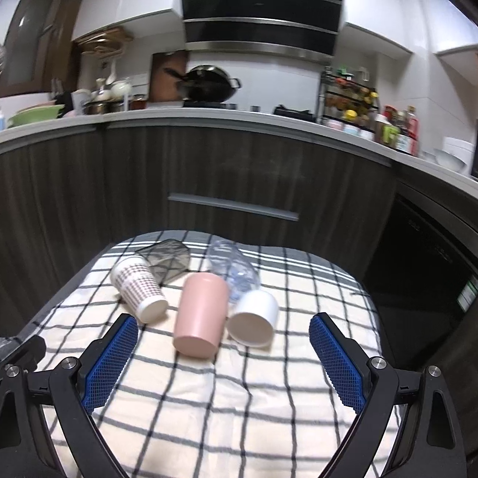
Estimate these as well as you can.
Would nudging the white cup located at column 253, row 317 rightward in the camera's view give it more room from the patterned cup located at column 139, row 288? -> yes
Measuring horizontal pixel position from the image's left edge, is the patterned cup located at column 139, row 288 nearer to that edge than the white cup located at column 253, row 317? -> yes
